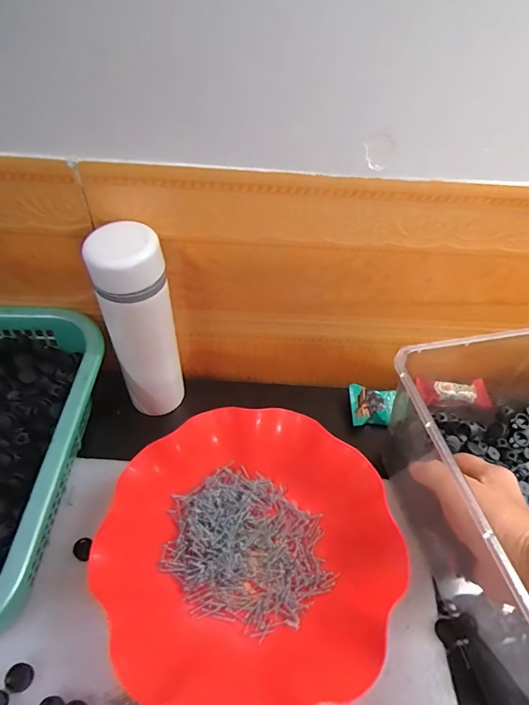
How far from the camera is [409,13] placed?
519 millimetres

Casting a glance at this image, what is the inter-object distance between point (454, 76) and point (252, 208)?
416 mm

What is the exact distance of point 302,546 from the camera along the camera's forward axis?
0.377 metres

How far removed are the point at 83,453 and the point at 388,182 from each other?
0.379 metres

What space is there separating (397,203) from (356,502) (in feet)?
0.806

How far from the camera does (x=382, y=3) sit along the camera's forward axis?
50.9cm

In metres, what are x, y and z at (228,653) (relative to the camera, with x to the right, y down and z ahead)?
(-0.026, 0.220, 0.314)

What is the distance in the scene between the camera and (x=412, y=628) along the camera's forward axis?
0.344m

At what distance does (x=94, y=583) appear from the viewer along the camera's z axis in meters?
0.298

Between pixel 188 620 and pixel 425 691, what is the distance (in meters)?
0.182

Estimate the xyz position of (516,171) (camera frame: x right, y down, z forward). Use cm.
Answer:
(37.2, -26.7, 63.4)

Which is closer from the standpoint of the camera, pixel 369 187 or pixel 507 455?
pixel 369 187

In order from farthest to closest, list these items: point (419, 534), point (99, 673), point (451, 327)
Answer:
point (451, 327)
point (419, 534)
point (99, 673)

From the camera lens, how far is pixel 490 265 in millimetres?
384

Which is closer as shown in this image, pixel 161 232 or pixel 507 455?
pixel 161 232

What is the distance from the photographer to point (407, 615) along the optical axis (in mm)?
353

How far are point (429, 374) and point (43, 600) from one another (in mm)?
447

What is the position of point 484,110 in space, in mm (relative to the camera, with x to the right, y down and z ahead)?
(307, -338, 601)

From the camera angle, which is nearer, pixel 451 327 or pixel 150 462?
pixel 150 462

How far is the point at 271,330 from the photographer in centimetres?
45.1

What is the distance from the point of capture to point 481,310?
42.2 centimetres

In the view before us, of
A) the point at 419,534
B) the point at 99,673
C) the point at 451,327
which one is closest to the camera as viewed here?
the point at 99,673

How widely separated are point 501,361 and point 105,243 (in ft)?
1.449
